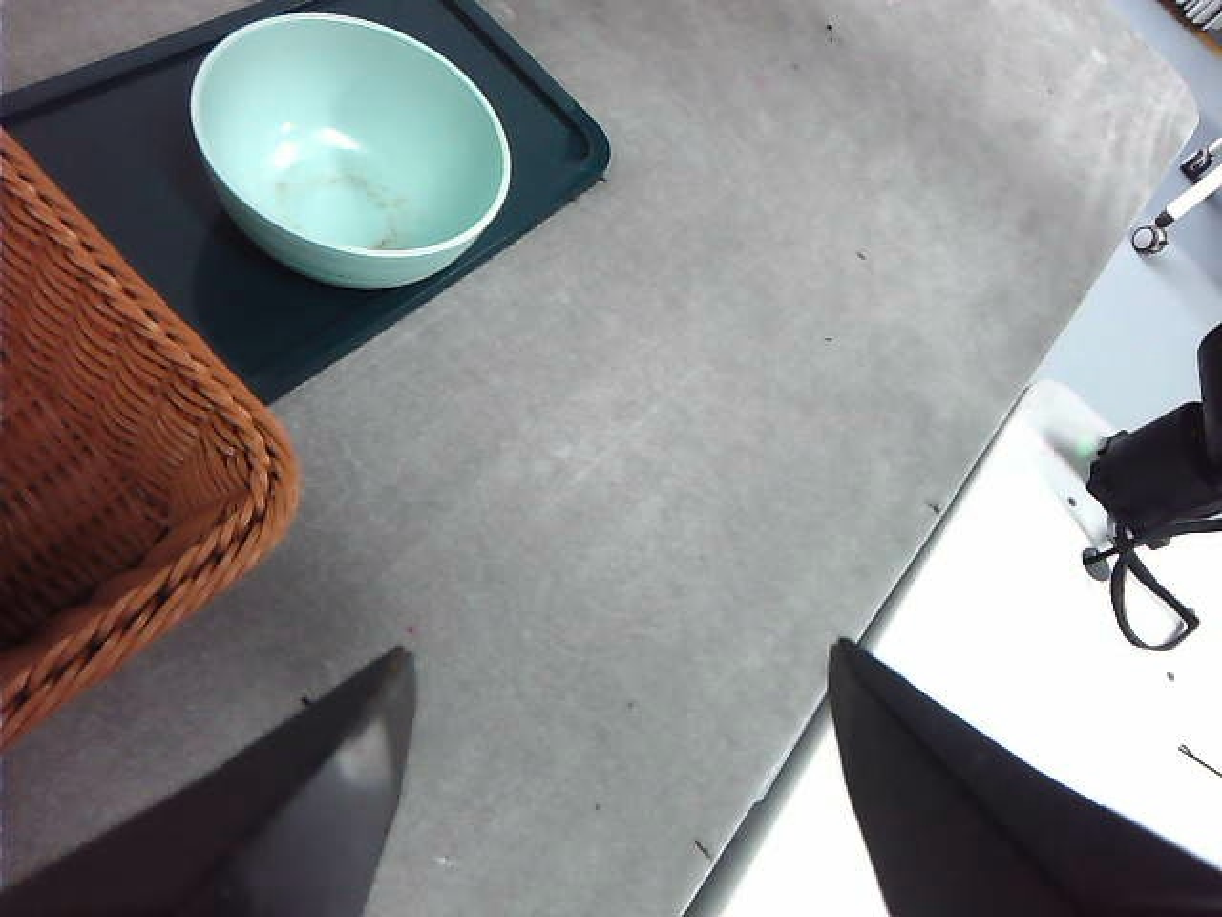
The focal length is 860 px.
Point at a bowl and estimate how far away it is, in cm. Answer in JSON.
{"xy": [350, 146], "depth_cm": 39.7}
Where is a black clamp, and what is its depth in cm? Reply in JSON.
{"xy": [1158, 490], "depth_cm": 46.9}
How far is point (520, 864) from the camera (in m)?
0.31
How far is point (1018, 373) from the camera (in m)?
0.53
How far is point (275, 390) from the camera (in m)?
0.34
